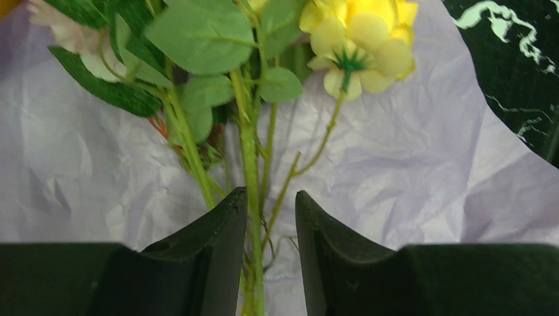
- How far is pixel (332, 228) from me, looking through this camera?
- ~0.09 metres
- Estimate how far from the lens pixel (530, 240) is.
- ~0.19 metres
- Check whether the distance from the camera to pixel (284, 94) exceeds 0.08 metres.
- Yes
